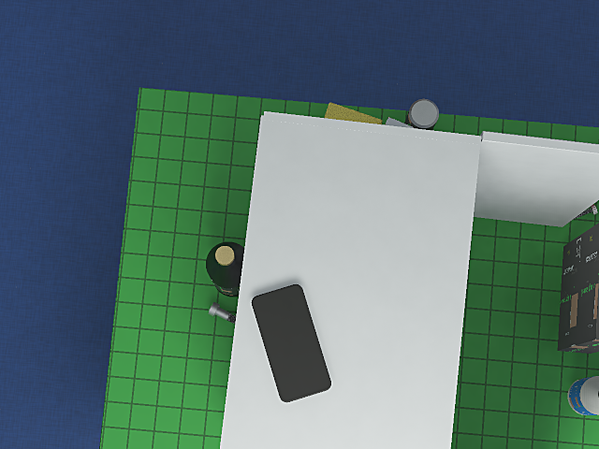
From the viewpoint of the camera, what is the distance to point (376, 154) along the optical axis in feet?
5.910

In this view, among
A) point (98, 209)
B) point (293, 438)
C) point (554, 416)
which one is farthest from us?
point (98, 209)

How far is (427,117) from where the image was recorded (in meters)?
2.303

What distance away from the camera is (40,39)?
316.4 centimetres

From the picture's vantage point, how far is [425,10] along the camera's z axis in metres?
3.179

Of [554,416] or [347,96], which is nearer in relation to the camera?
[554,416]

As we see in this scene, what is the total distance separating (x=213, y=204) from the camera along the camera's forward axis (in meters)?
2.414

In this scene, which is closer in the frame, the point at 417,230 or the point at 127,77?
the point at 417,230

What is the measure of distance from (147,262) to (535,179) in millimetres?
758

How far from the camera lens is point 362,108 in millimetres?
2442

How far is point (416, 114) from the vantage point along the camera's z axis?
230.3 centimetres

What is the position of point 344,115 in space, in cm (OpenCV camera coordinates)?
(8.3, -20.0, 240.7)

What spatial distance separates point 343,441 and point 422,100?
776mm

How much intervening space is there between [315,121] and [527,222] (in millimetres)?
723

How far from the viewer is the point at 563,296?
2.359 metres

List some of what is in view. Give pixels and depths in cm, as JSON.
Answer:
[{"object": "bottle", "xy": [226, 267], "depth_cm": 213.9}, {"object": "bolt", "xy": [221, 312], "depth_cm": 236.3}]

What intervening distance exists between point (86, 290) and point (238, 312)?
137.0 cm

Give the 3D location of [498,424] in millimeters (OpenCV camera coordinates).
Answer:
(357, 358, 2355)
